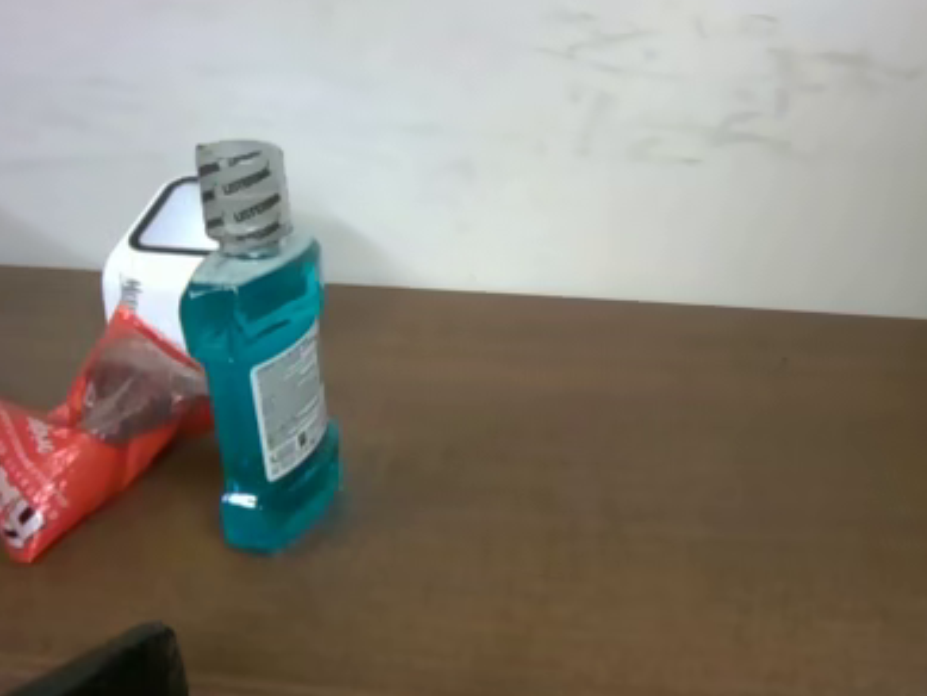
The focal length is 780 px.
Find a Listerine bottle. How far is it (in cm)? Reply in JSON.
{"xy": [253, 301], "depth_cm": 29.8}
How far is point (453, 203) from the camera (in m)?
0.604
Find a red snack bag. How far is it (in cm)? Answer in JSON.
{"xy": [41, 468], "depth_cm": 34.1}
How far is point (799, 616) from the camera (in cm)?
33.8
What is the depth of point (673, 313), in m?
0.621
